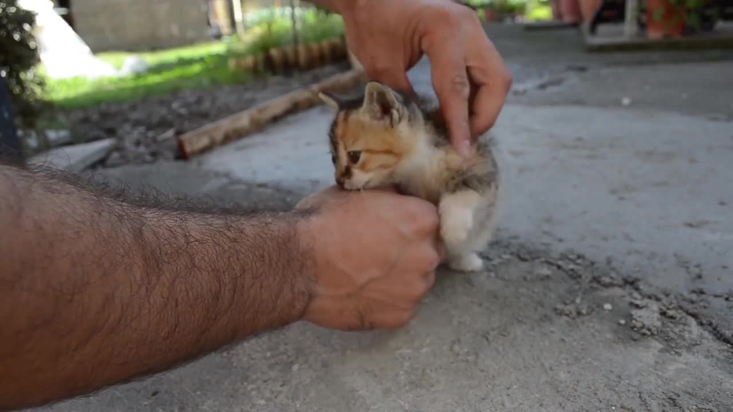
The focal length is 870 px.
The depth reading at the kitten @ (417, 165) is 600 mm.
